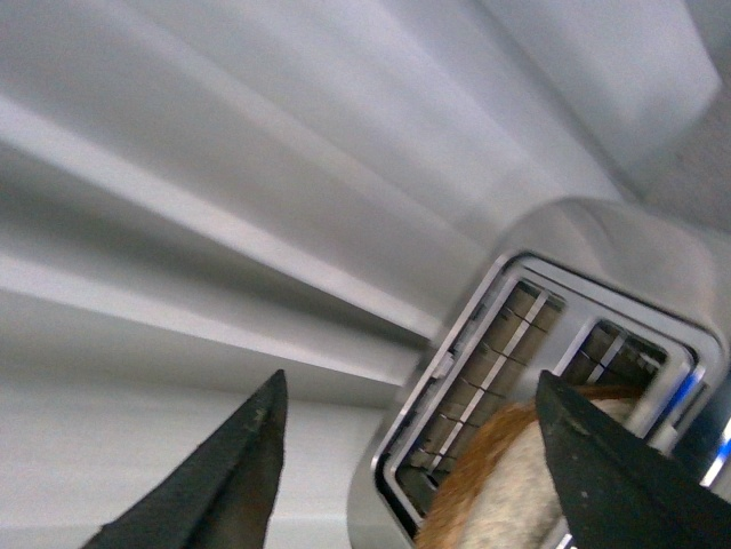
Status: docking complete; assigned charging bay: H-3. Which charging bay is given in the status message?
The assigned charging bay is H-3.
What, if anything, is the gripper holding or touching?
The gripper appears to be holding a slice of bread with a brown crust.
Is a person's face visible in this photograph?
No, a person's face is not visible in this photograph.
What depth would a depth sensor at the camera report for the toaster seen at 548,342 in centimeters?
22.7 cm, roughly.
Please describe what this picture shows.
The picture shows two dark gripper fingers and a slice of bread at the slots of a silver-coloured toaster, beside a pale, ridged surface.
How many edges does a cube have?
Twelve edges
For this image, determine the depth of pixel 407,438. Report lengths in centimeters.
Estimated at 27.4 cm.
